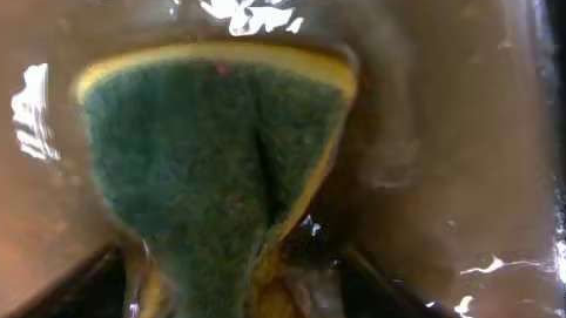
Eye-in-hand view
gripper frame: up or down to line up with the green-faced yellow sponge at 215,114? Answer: up
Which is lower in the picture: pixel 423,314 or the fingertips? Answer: pixel 423,314
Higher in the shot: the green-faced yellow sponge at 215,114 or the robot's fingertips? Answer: the green-faced yellow sponge at 215,114
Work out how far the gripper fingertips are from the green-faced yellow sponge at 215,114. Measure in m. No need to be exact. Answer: 0.04 m
